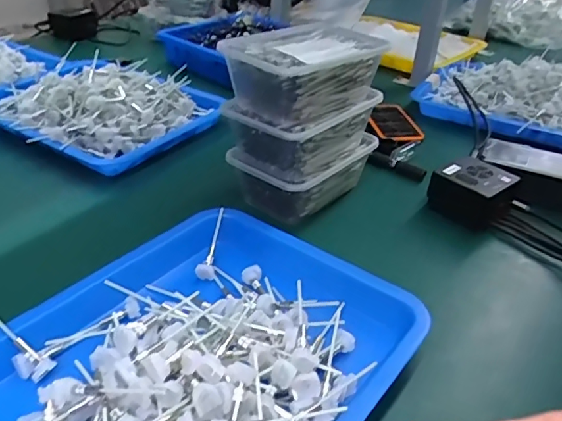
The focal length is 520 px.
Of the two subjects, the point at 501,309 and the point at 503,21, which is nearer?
the point at 501,309

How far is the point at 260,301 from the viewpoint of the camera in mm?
451

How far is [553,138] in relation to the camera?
0.858 metres

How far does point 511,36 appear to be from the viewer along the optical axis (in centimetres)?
170.7

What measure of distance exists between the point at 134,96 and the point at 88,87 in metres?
0.065

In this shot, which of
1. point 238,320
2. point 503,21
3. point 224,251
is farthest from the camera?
point 503,21

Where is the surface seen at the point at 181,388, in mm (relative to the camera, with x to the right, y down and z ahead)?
(-65, 117, 341)

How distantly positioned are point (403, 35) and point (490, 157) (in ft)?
2.302

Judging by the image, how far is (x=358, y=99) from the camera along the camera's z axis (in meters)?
0.607

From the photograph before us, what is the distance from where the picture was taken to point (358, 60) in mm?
542

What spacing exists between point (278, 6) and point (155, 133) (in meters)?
0.524

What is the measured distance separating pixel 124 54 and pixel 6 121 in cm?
42.7

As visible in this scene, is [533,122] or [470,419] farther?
[533,122]

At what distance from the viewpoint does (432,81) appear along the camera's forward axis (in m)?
1.007

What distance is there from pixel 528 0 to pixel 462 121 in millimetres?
1360

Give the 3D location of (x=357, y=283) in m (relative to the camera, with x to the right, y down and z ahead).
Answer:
(0.070, 0.066, 0.475)

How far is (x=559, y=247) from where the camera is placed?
58.2cm

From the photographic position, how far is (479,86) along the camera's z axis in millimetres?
954

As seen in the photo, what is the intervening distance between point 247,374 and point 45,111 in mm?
525

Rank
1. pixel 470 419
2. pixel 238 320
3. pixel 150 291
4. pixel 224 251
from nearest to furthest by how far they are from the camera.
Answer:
1. pixel 238 320
2. pixel 470 419
3. pixel 150 291
4. pixel 224 251

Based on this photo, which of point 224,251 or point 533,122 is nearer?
point 224,251

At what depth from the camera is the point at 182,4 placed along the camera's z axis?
105.4 cm

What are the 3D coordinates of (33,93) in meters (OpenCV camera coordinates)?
(-0.354, -0.167, 0.745)
